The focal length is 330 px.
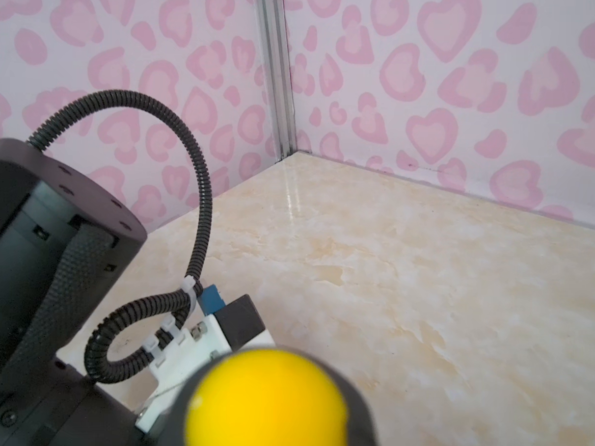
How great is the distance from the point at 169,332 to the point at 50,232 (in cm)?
9.2

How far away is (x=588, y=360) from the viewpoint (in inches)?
10.62

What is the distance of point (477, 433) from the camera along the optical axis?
232 mm

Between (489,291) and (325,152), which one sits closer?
(489,291)

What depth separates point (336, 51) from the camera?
55.8cm

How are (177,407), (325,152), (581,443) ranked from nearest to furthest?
(177,407) → (581,443) → (325,152)

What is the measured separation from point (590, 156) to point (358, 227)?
25.0cm

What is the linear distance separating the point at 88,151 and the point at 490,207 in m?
0.553

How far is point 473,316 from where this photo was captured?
0.310 m

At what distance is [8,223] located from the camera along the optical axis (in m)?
0.101

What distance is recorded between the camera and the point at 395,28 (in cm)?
48.1

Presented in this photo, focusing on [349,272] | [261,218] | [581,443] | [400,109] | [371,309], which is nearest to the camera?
[581,443]

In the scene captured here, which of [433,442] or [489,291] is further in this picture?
[489,291]

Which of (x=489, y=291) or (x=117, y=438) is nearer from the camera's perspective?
(x=117, y=438)

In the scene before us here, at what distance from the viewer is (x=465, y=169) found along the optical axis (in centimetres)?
49.5

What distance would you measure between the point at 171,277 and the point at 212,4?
422 mm

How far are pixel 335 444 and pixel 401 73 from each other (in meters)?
0.518

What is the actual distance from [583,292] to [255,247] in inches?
12.68

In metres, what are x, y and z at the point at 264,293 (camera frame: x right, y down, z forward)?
(-0.037, 0.072, 0.354)

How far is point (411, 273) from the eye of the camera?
0.360 m

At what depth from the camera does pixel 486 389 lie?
0.841ft

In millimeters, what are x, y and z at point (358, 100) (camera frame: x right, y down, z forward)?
(97, -189, 566)

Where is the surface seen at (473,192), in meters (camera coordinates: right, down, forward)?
(0.243, -0.039, 0.499)
